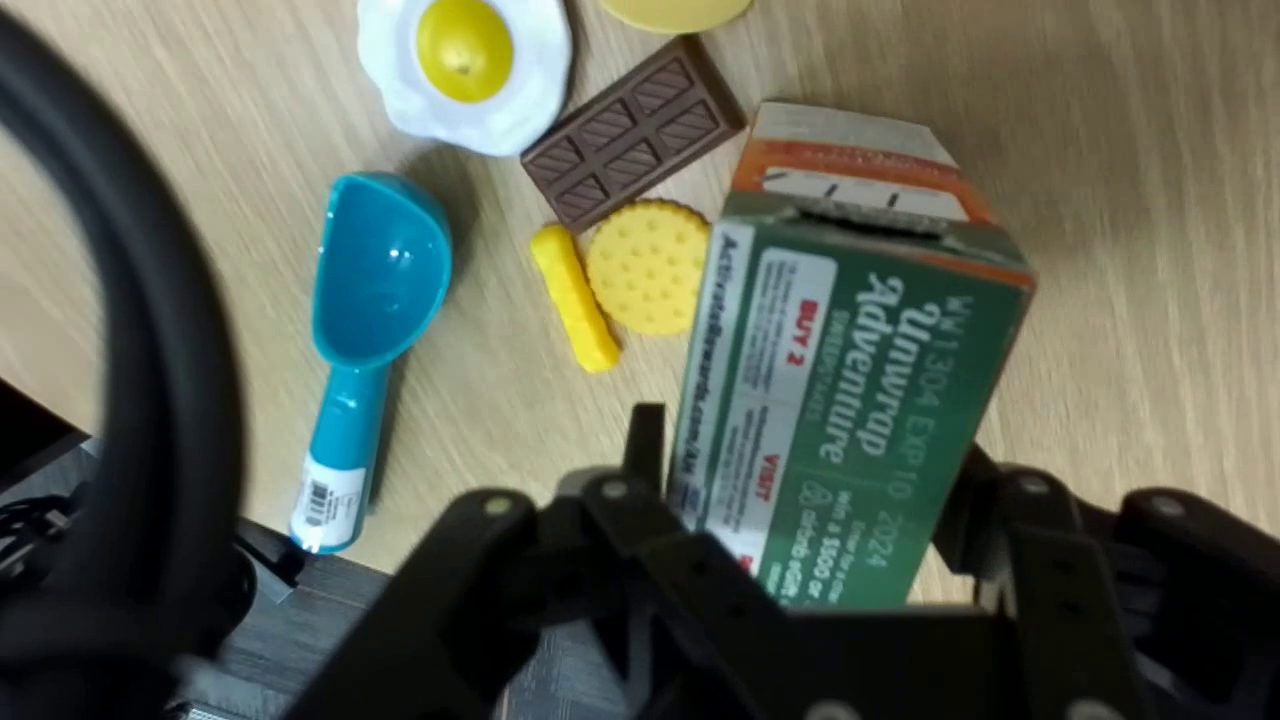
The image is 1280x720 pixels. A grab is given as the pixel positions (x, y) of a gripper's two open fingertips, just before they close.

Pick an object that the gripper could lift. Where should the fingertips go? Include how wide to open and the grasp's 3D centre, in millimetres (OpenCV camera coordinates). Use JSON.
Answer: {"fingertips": [[317, 206], [488, 293]], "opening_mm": 67, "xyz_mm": [-85, -39, 259]}

